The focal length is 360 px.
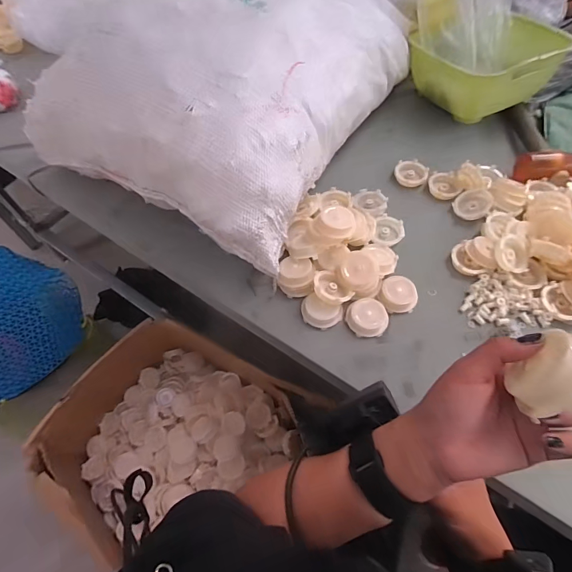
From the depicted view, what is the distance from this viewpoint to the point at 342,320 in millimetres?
511

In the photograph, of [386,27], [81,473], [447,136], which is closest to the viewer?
[386,27]

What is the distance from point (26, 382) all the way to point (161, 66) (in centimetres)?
68.6

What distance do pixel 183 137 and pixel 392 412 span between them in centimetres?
38.3

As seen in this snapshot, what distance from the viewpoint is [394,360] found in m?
0.487

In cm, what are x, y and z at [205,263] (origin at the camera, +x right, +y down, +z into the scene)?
(-12.6, -3.4, 56.8)

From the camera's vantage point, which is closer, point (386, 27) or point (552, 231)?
point (552, 231)

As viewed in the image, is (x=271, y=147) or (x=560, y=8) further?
(x=560, y=8)

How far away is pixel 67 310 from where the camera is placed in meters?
0.816

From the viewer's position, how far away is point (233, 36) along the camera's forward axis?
17.98 inches

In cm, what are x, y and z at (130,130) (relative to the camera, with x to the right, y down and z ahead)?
(-19.8, -19.8, 46.1)

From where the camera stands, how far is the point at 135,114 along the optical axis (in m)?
0.455

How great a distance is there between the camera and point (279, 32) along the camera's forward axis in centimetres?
47.7

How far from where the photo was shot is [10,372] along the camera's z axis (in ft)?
2.403

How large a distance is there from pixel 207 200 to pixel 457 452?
0.379 metres

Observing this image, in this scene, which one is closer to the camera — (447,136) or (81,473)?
(447,136)

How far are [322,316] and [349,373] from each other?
0.086 m

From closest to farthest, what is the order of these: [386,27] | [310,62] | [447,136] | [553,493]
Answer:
[553,493] → [310,62] → [386,27] → [447,136]

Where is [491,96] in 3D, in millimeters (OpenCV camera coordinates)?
(381, -352, 673)

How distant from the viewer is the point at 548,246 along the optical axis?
51.7cm

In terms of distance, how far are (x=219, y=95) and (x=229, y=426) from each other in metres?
0.671

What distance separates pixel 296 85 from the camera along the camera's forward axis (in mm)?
487

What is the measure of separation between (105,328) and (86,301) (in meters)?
0.120
